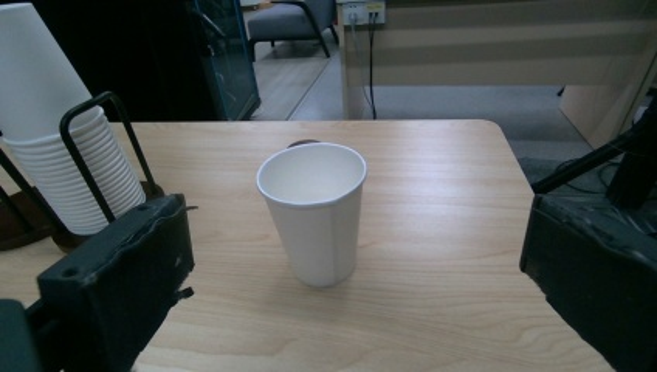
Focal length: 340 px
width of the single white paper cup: 0.062 meters.
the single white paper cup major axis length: 0.105 meters.
